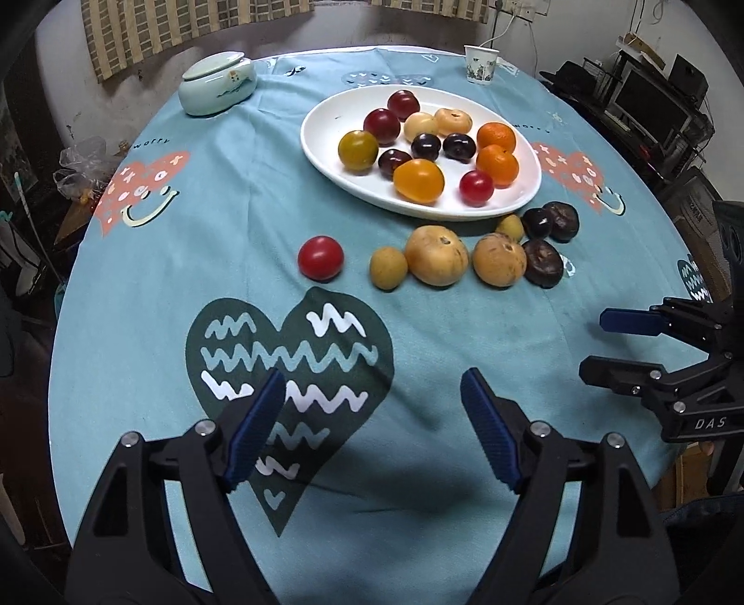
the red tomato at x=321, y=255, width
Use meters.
about 0.031 m
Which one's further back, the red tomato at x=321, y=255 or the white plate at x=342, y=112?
the white plate
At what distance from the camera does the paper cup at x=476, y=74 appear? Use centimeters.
about 41.6 cm
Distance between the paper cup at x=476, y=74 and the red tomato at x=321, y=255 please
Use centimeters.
about 53.1 cm
